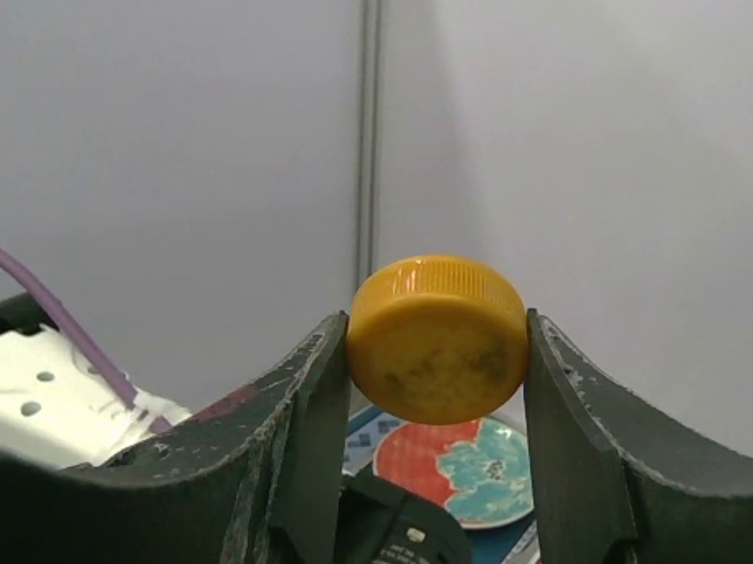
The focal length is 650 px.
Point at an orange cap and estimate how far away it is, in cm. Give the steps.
Location: (436, 330)
Edge pixels: (347, 340), (527, 340)
Size in pixels = 527 - 347 = 180 px
Physical size ≈ 3.6 cm
Depth = focal length · physical size / size in pixels = 650 · 3.6 / 180 = 13.0 cm
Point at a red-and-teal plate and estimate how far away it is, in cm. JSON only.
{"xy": [469, 467], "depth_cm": 81.9}
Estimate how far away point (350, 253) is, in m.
1.130
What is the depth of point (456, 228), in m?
0.999
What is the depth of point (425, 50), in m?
0.982
